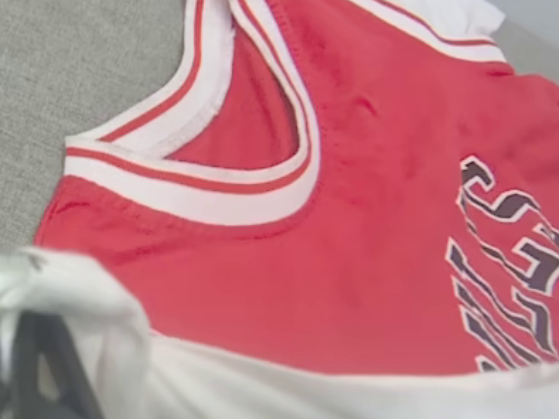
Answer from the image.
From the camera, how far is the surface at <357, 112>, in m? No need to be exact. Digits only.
0.33
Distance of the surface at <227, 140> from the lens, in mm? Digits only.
289
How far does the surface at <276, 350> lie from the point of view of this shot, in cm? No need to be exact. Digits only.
23
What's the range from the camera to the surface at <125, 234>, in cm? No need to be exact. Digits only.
23
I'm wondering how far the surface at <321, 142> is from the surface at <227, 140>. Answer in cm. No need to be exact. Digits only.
4
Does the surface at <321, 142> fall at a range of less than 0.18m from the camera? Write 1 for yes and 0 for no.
0
